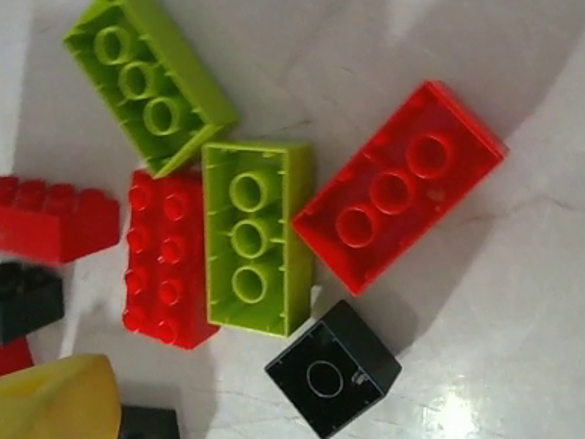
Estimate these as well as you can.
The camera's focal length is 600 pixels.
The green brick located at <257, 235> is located 0.118m from the end effector's fingertips.
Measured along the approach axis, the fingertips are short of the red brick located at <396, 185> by 0.092m.
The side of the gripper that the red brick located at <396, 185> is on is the right.
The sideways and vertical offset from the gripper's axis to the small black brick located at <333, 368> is 0.006m left and 0.074m down.
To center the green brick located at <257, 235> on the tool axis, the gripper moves 0.032m left and 0.042m down.
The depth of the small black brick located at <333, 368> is 0.194m.
